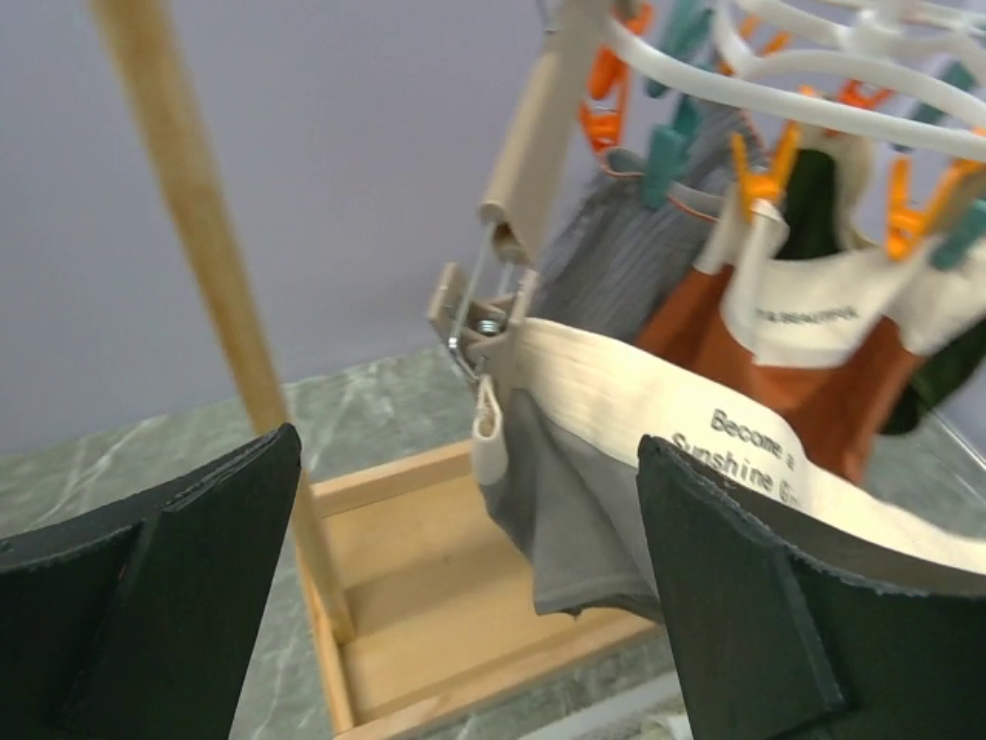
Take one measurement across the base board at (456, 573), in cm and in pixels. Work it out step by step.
Actual span: about 23.5 cm
Edge pixels: (411, 459), (503, 694)
Apparent span = sqrt((503 - 411)^2 + (694 - 459)^2) = 252 px
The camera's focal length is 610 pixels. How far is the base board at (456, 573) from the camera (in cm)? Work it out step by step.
Depth = focal length * actual span / apparent span = 610 * 23.5 / 252 = 56.9 cm
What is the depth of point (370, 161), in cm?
56.8
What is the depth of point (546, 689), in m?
0.547
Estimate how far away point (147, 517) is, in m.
0.090
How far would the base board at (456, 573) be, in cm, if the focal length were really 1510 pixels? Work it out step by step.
Depth = focal length * actual span / apparent span = 1510 * 23.5 / 252 = 140.8 cm
